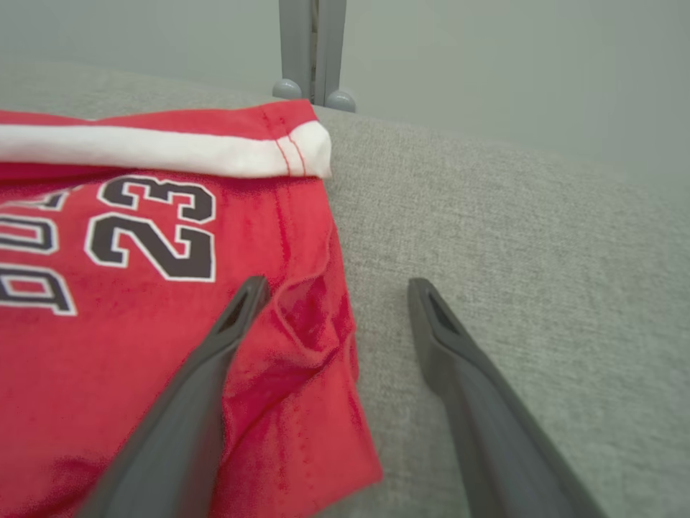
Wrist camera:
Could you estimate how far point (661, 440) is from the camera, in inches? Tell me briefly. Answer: Point (661, 440) is at a depth of 3.4 in.
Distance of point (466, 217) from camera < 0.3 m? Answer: Yes
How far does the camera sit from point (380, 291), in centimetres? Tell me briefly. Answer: Along the camera's viewing axis, point (380, 291) is 10.6 cm out.
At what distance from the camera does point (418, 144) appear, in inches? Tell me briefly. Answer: Relative to the camera, point (418, 144) sits at a depth of 6.1 in.
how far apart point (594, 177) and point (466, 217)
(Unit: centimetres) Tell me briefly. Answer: The 3D distance between point (594, 177) and point (466, 217) comes to 7.1 cm.
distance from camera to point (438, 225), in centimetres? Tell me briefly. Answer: Along the camera's viewing axis, point (438, 225) is 12.6 cm out.
